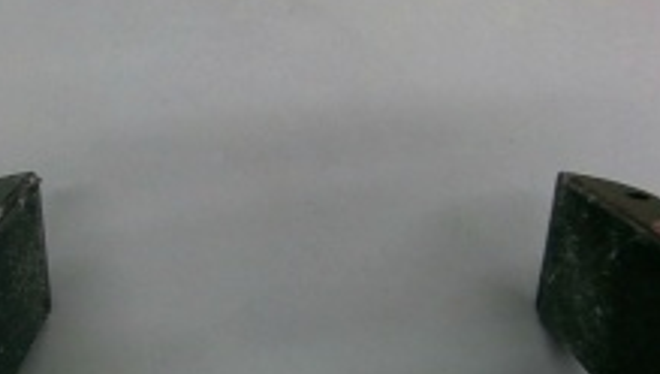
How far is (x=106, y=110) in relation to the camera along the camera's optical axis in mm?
111

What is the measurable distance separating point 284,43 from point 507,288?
2.43 inches

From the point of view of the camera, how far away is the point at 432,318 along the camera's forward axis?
3.92 inches

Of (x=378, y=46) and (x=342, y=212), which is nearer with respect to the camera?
(x=342, y=212)

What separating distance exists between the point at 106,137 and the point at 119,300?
0.028m

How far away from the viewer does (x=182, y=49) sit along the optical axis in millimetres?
124

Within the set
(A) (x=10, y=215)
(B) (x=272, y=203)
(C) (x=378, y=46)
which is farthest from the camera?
(C) (x=378, y=46)

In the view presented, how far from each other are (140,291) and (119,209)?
13 millimetres

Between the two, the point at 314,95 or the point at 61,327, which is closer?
the point at 61,327

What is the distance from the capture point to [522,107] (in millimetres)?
128

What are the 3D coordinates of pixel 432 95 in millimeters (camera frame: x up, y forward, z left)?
(17, 127, -19)

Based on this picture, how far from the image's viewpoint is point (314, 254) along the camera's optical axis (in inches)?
4.10

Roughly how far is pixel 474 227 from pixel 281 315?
33 millimetres

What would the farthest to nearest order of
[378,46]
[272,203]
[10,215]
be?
1. [378,46]
2. [272,203]
3. [10,215]

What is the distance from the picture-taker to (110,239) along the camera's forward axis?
94mm

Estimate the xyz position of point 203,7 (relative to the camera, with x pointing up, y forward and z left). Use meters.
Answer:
(0.036, 0.129, 0.026)

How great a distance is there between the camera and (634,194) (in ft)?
0.294

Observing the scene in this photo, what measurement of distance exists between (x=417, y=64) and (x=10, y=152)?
0.076m

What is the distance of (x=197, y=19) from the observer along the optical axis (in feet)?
0.418

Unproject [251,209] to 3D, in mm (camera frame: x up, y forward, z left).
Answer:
(-4, 108, 13)

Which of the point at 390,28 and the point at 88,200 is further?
the point at 390,28

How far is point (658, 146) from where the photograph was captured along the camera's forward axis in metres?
0.127
